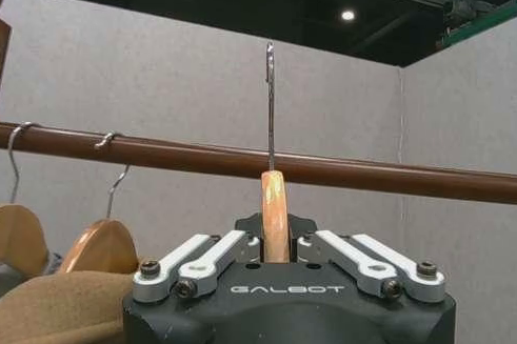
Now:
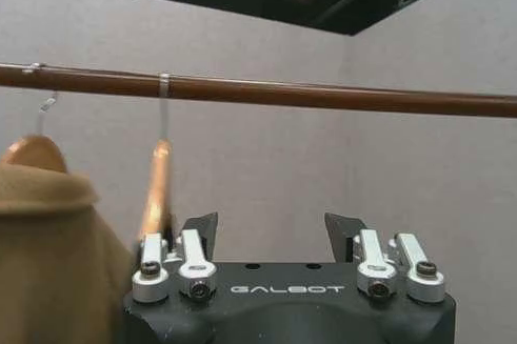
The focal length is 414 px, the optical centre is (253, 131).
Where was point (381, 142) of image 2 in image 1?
hidden
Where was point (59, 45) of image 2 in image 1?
[107, 72]
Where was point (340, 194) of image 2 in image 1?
[389, 234]
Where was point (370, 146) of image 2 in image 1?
hidden
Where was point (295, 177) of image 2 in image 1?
[341, 215]
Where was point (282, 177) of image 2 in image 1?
[328, 214]
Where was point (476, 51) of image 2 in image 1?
out of view
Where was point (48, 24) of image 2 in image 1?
[97, 51]
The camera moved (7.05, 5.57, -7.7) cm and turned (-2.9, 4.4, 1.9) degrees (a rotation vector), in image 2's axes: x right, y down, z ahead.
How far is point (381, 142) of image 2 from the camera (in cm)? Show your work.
Same point in image 1: hidden, so can't triangulate
Depth ≈ 203.5 cm
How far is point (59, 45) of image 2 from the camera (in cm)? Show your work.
Same point in image 1: (107, 72)
Lens distortion: small
Corrected for the turn = (107, 72) rotated by (2.9, -4.4, -1.9) degrees = (66, 54)
Disparity in y = 54 − 45 = 9 px, too small to triangulate
Depth ≈ 186.5 cm
